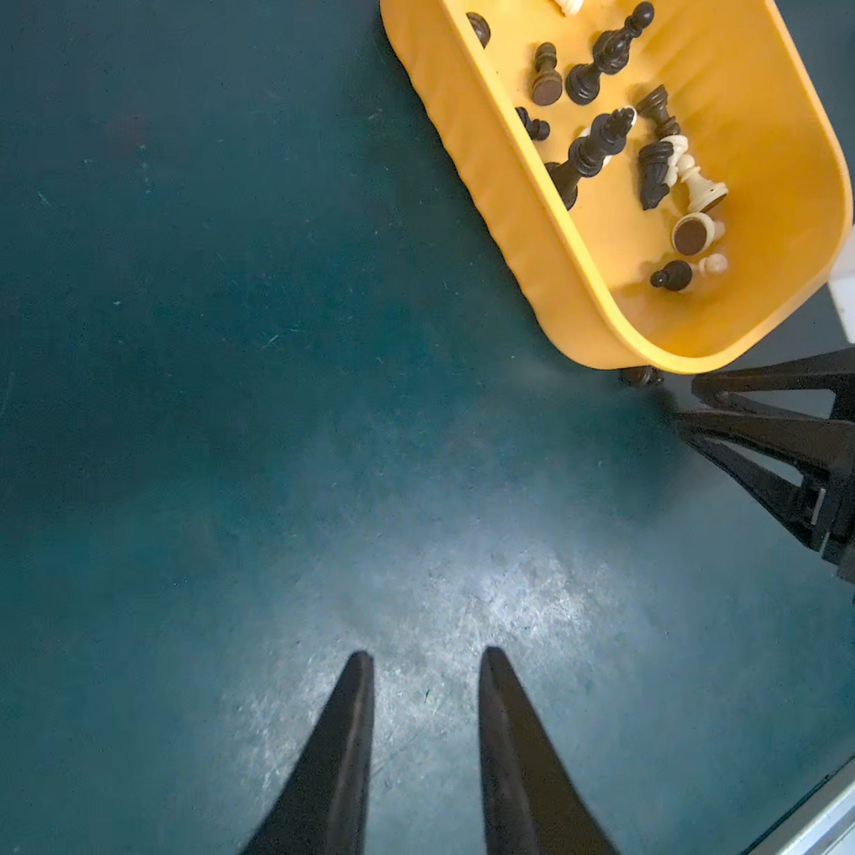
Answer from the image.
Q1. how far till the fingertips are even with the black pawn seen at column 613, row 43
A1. The forward distance from the fingertips along the gripper's axis to the black pawn seen at column 613, row 43 is 9.5in.

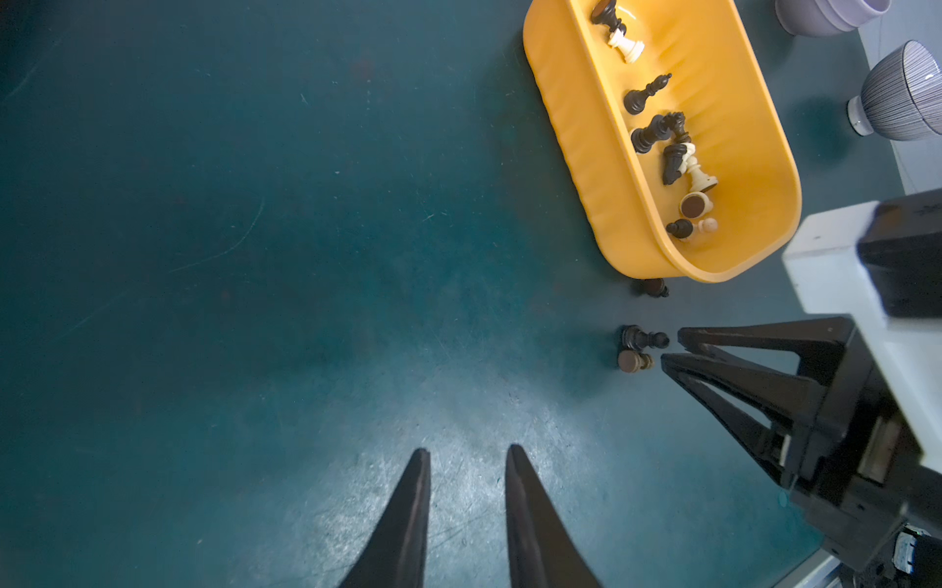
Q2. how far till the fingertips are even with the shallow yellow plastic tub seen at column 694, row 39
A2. The forward distance from the fingertips along the gripper's axis to the shallow yellow plastic tub seen at column 694, row 39 is 10.7in.

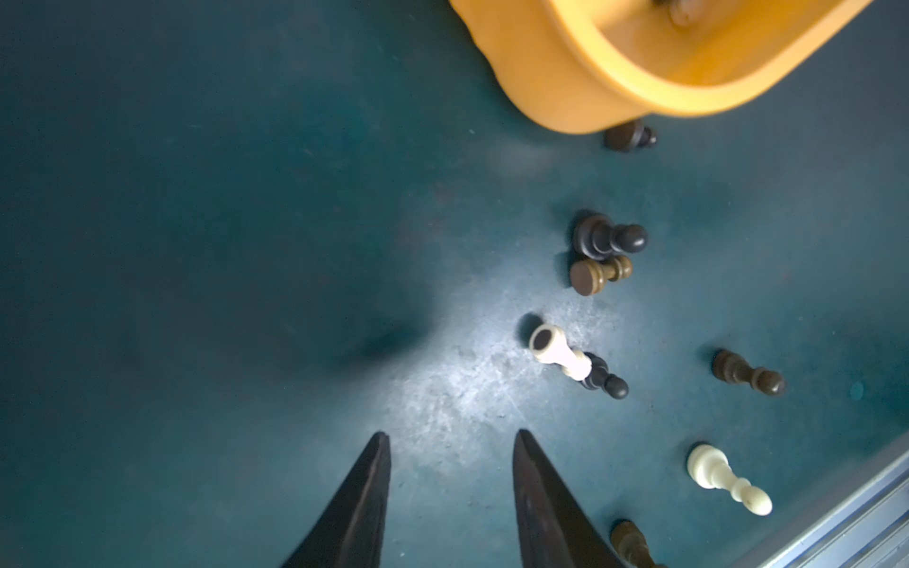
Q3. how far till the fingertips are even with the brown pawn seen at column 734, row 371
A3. The forward distance from the fingertips along the gripper's axis to the brown pawn seen at column 734, row 371 is 2.5in.

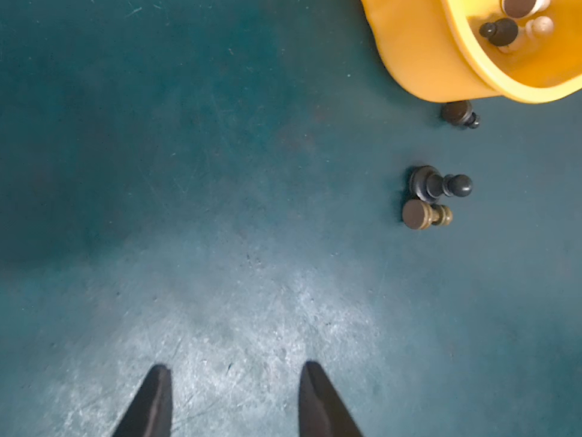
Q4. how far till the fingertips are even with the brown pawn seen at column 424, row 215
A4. The forward distance from the fingertips along the gripper's axis to the brown pawn seen at column 424, row 215 is 4.7in.

